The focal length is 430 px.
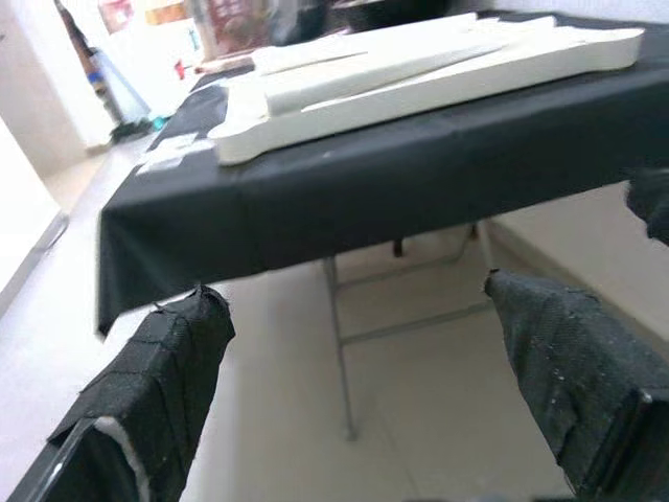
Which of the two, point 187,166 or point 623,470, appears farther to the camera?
point 187,166

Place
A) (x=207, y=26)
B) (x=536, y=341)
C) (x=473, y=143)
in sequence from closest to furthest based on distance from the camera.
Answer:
1. (x=536, y=341)
2. (x=473, y=143)
3. (x=207, y=26)

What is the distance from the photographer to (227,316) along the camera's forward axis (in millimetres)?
100

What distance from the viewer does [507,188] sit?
468 millimetres

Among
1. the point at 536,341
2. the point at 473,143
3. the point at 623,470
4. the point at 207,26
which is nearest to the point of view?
the point at 623,470

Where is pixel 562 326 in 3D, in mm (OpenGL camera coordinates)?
(41, -14, -76)

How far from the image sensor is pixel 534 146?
45.5 cm

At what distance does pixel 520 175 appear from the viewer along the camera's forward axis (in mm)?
464

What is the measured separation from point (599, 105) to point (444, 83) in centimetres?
16.7

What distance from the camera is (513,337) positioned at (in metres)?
0.091

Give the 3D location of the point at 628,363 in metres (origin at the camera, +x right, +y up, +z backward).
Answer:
(0.044, -0.017, -0.063)

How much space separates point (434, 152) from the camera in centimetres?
44.8

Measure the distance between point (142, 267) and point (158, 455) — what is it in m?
0.433

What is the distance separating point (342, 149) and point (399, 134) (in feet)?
0.219

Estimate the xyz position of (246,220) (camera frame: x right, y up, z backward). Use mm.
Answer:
(-98, 33, -461)

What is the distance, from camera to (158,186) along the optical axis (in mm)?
487

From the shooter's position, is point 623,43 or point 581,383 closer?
point 581,383

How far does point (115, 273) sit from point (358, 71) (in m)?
0.355

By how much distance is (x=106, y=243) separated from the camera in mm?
452

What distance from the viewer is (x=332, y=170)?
1.476 ft

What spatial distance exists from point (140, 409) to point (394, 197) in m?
0.415

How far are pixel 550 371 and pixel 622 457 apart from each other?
0.72 inches

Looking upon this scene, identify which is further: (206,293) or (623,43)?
(623,43)
